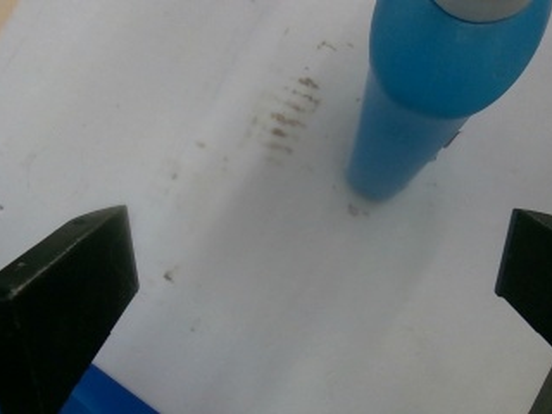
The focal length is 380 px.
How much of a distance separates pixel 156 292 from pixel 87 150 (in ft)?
0.419

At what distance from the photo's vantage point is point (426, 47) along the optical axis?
11.1 centimetres

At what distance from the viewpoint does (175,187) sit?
0.289 meters

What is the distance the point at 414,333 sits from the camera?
0.841 ft

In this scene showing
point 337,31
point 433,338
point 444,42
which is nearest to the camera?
point 444,42

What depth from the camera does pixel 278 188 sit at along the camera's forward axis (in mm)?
280

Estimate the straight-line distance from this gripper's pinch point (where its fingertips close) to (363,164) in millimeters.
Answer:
117

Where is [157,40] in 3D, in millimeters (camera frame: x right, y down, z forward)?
(-97, -137, 307)

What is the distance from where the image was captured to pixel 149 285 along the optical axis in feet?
0.923

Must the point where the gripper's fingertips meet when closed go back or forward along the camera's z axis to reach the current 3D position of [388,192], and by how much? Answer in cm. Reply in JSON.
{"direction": "forward", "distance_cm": 13.8}

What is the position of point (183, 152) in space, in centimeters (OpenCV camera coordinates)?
(-7.2, -4.2, 29.2)

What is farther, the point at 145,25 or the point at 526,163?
the point at 145,25

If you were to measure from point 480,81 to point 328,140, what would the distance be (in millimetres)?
170

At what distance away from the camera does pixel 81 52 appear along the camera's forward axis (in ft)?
1.030

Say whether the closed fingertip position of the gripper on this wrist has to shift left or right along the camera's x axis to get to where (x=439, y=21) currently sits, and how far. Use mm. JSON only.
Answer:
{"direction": "right", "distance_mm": 37}

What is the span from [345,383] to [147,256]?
17.1 centimetres

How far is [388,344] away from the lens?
25.7cm

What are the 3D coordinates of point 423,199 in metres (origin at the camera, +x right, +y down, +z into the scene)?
(0.106, -0.006, 0.268)

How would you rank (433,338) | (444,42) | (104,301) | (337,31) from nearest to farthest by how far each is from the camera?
(104,301) → (444,42) → (433,338) → (337,31)

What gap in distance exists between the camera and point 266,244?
276 millimetres

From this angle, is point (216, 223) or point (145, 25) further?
point (145, 25)

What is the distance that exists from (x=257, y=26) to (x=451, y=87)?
22.4cm

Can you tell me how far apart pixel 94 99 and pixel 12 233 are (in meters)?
0.126

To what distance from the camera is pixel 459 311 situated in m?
0.255

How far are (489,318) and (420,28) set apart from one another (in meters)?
0.218

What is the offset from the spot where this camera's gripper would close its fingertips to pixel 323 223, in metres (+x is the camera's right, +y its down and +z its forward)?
(0.024, 0.004, 0.160)

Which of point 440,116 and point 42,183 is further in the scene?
point 42,183
